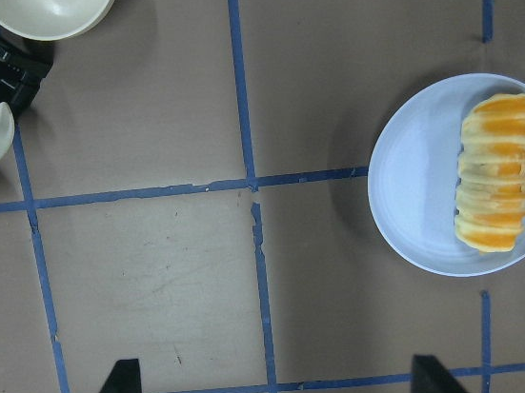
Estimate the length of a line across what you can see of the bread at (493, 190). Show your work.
Real size: about 15.3 cm
Edge pixels: (488, 252), (501, 93)
Size in pixels = sqrt((501 - 488)^2 + (252 - 93)^2) = 160 px
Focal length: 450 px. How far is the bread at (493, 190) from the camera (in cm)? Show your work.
Depth = focal length * real size / size in pixels = 450 * 15.3 / 160 = 43.0 cm
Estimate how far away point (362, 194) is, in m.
0.476
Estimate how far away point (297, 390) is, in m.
0.527
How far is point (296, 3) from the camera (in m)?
0.436
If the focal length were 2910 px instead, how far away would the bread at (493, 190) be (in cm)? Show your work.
Depth = focal length * real size / size in pixels = 2910 * 15.3 / 160 = 278.3 cm
